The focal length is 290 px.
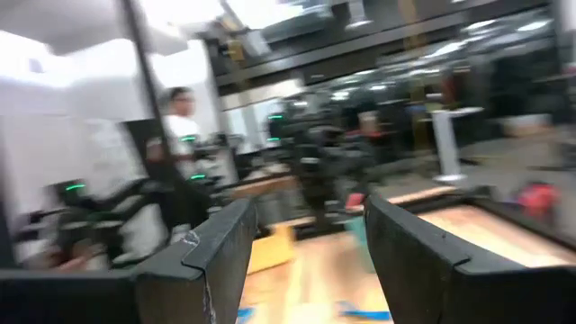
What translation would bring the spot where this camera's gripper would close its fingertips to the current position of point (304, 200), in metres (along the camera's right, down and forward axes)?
(0.039, 0.083, 0.658)

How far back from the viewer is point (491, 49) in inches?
154.91

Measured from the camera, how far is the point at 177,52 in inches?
150.81

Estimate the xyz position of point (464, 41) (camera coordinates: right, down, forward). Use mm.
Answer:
(2441, -1628, 3946)

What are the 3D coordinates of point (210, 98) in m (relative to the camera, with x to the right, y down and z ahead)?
(-1.041, -0.863, 4.018)

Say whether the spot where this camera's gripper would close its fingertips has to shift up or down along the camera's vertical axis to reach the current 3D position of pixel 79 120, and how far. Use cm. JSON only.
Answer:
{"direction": "up", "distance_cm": 42.5}

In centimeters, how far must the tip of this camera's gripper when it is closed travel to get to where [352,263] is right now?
52.0

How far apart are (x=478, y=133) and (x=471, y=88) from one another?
2.135ft

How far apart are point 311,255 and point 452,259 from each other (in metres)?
0.632

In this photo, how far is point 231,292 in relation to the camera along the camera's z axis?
3.01 inches

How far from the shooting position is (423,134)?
410.4cm

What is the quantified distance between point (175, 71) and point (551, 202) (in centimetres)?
393.0

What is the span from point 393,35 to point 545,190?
9.441ft

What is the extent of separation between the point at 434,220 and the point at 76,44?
3.751 m

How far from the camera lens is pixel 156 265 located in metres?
0.058

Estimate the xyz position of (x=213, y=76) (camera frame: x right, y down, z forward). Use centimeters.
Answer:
(-104.0, -121.6, 421.0)

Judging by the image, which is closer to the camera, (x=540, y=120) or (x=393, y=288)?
(x=393, y=288)

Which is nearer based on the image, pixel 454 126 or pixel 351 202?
pixel 351 202

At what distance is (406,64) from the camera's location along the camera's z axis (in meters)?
4.017

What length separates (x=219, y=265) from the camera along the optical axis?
65 mm

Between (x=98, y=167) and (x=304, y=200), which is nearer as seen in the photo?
(x=304, y=200)

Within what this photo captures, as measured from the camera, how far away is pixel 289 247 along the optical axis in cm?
65.1

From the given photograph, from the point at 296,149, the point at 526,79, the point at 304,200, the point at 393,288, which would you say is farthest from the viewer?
the point at 526,79

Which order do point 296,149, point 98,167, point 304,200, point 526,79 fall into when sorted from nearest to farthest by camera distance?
1. point 296,149
2. point 304,200
3. point 98,167
4. point 526,79

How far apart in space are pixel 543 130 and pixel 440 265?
534.0cm

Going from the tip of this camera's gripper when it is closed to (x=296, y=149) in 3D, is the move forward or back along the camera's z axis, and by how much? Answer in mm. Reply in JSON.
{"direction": "forward", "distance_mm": 521}

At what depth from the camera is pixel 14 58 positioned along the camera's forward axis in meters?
2.681
